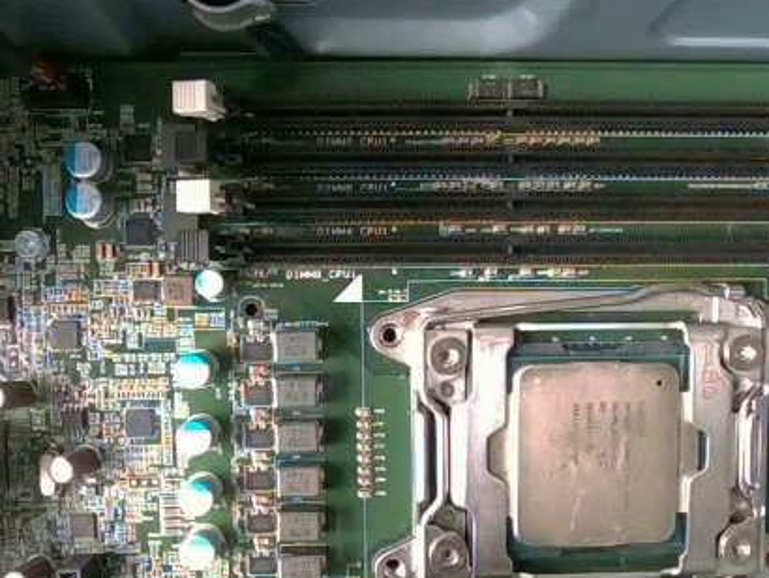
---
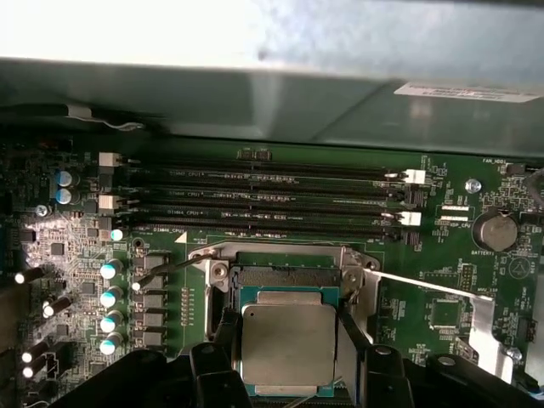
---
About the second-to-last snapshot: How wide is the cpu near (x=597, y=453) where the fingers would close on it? About 0.040 m.
